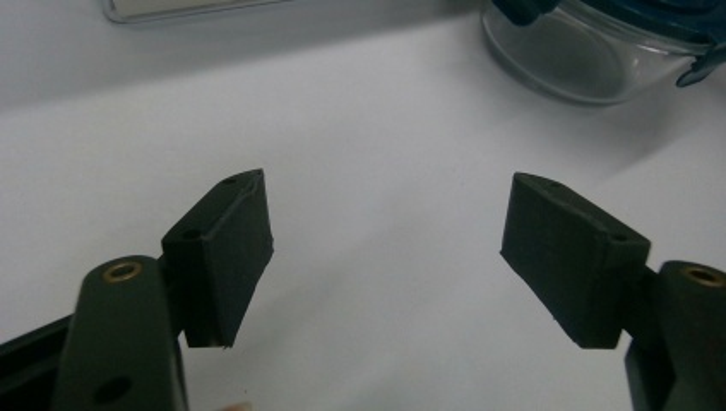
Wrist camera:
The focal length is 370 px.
> camera to the spot at [613, 358] distance pls
15.5cm
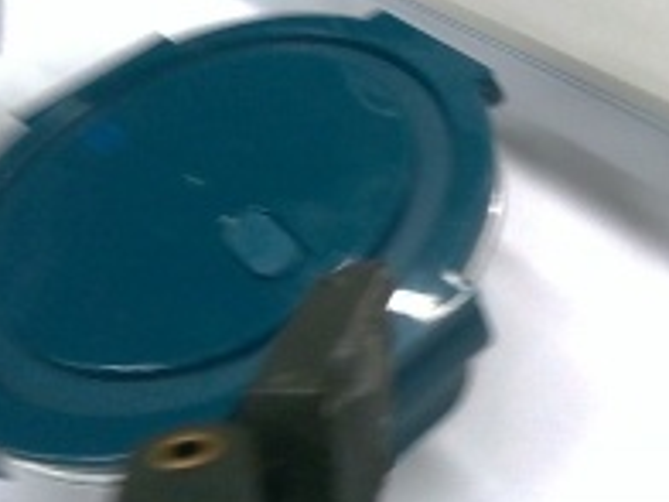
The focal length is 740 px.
> camera to the dark blue clip-on lid at [213, 233] distance pls
18.5cm
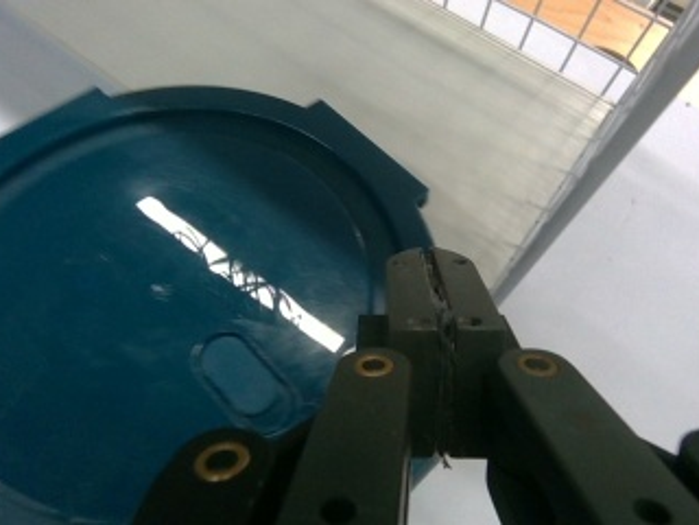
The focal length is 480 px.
> camera to the spot at [147, 178] distance pls
12.9cm
